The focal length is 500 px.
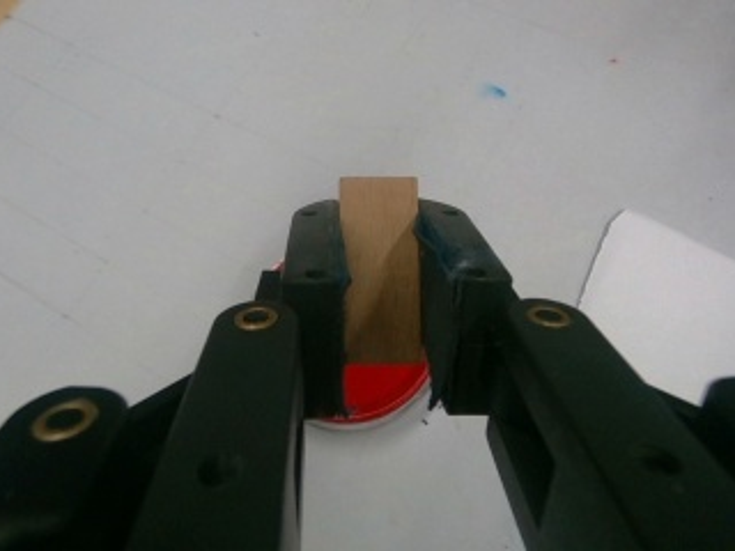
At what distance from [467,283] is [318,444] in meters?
0.139

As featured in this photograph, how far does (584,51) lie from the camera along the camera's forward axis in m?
0.248

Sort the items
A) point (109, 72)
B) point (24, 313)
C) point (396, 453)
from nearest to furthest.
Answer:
1. point (396, 453)
2. point (24, 313)
3. point (109, 72)

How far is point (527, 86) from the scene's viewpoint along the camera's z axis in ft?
0.800

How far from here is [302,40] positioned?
10.26 inches

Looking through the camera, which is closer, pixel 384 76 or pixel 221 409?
pixel 221 409

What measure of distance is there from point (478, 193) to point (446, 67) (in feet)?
0.234

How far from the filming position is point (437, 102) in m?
0.244

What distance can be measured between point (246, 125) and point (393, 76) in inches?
3.04

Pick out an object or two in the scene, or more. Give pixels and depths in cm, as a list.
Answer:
- wooden block (380, 269): 9.9 cm

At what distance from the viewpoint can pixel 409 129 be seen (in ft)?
0.787

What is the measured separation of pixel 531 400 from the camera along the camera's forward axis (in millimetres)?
69

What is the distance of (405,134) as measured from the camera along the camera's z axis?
0.239 m

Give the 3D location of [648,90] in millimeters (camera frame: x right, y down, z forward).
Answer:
(133, -88, 239)

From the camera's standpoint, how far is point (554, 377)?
0.215 ft

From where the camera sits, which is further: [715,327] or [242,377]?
[715,327]

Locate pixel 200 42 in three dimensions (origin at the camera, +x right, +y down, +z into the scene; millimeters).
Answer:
(-90, -125, 264)

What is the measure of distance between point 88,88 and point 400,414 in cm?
23.2
